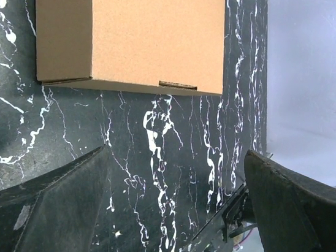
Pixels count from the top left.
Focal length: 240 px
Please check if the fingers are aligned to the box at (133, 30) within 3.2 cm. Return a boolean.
False
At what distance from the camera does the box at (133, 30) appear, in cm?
16.1
